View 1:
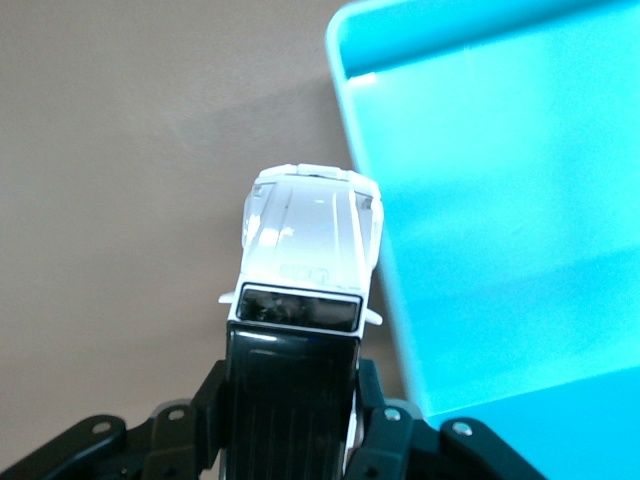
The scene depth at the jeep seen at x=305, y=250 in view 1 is 13.3 cm.
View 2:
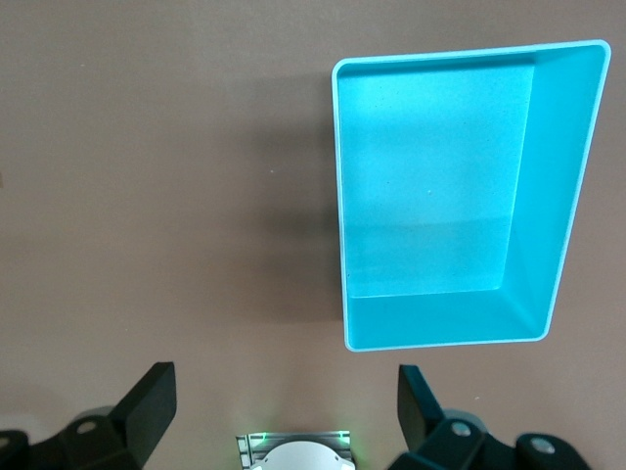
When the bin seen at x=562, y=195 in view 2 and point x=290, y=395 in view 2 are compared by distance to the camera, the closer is the bin seen at x=562, y=195 in view 2.
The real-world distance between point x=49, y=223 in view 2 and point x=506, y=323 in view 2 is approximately 60.3 cm.
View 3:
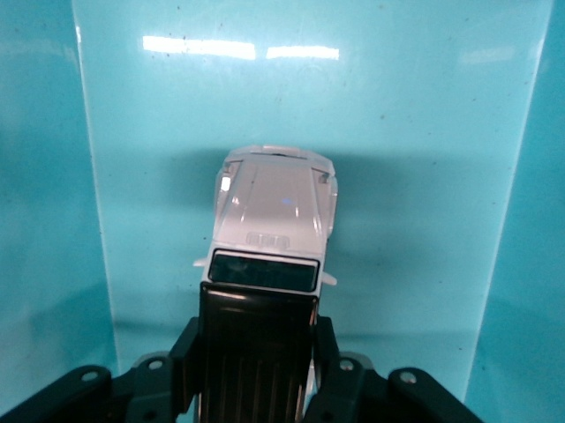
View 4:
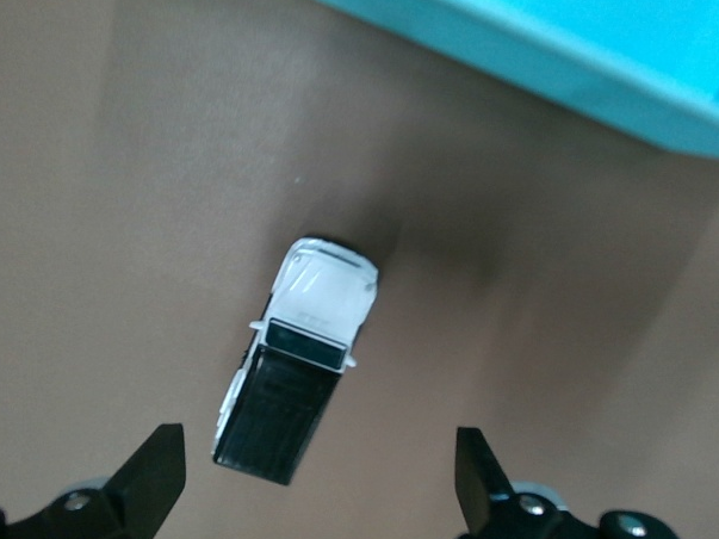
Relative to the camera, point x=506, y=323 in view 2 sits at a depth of 47.0 cm.
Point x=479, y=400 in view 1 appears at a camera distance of 34.2 cm.
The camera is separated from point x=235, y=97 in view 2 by 43.1 cm.
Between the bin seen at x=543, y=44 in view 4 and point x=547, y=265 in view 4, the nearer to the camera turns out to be the bin seen at x=543, y=44 in view 4.
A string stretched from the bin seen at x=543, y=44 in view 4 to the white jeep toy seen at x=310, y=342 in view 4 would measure 15.3 cm.
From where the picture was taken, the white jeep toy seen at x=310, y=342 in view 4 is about 22.0 cm away.
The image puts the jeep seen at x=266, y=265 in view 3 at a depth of 12.8 cm.
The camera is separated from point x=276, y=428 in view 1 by 12.8 cm.
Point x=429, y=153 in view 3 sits 17.2 cm from the camera.
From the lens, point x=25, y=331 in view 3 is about 13.6 cm away.
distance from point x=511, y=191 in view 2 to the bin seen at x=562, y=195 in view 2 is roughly 8.8 cm
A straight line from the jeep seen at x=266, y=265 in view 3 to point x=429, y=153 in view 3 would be 10.4 cm long.
